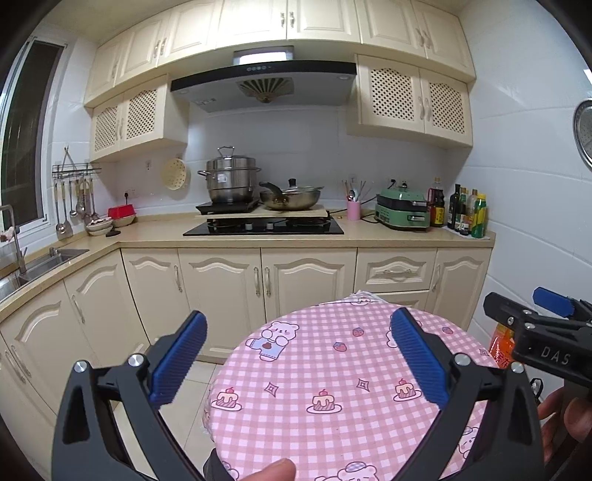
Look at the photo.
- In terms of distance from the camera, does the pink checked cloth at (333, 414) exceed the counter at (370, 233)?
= no
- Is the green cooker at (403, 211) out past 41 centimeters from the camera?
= yes
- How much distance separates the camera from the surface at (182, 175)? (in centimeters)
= 138.0
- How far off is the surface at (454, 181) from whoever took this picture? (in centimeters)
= 125.2
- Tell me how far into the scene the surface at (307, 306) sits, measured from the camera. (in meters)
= 1.031
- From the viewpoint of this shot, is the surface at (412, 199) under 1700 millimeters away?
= yes
